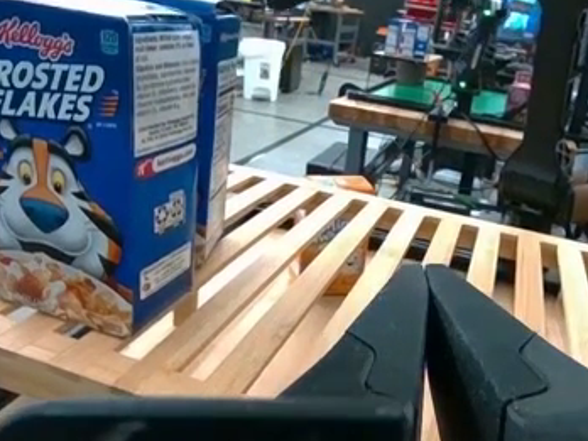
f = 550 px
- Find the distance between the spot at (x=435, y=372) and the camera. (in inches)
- Around 3.4 in.
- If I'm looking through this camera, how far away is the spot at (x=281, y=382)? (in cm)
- Around 20.7 cm.
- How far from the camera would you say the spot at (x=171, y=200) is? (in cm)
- Around 23.1 cm.
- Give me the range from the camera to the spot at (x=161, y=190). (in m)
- Around 0.223 m.
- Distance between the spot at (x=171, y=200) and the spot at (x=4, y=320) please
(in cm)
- Around 7.9 cm.
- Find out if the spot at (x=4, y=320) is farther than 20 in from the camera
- No.
